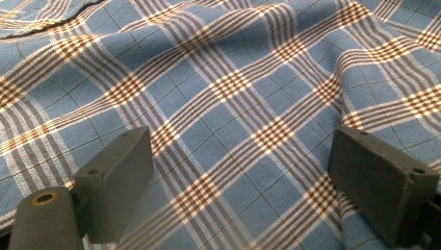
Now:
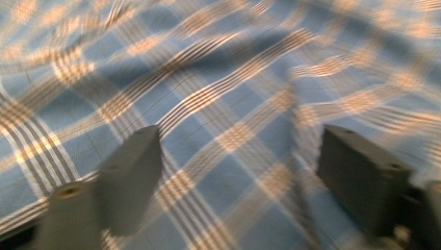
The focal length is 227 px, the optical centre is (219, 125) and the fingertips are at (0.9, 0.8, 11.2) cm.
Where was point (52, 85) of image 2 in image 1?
[49, 61]
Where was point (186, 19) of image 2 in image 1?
out of view
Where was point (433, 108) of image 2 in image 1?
out of view
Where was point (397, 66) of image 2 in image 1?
out of view
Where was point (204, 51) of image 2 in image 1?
[236, 26]
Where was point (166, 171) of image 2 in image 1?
[187, 174]
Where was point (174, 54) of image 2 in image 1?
[198, 29]
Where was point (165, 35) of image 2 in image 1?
[189, 5]
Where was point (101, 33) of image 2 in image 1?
[109, 0]
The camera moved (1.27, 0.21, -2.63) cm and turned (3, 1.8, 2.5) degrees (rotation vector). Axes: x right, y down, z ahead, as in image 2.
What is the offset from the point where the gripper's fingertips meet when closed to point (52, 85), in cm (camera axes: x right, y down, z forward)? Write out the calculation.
In image 1: (49, 61)
Lens distortion: small
Corrected for the turn = (49, 61) rotated by (-3, -1.8, -2.5) degrees = (37, 80)
Parallax in x = 37 - 52 = -15 px
Pixels from centre = 37 - 219 = -182 px
Depth = (focal length * move right - pixels from centre * move ahead) / parallax = (227 * 1.27 - (-182) * (-2.63)) / (-15) = (288.29 - 478.66) / (-15) = -190.37 / (-15) = 12.7 cm
Right of the camera: about -9.5 cm
Down from the camera: about -2.3 cm
Offset = (right, down, depth) - fingertips = (-9.5, -2.3, 12.7) - (0.9, 0.8, 11.2) = (-10.4, -3.1, 1.5) cm
Would the fingertips close on that exact spot? no
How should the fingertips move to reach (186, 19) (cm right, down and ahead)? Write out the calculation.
In image 1: out of view, so can't triangulate
Depth: about 15.8 cm
Right of the camera = (x - centre x) * depth / focal length = (186 - 219) * 15.8 / 227 = -2.3 cm
Down from the camera = (y - centre y) * depth / focal length = (19 - 125) * 15.8 / 227 = -7.4 cm
Offset = (right, down, depth) - fingertips = (-2.3, -7.4, 15.8) - (0.9, 0.8, 11.2) = (-3.2, -8.2, 4.6) cm
Would the fingertips close on that exact spot? no
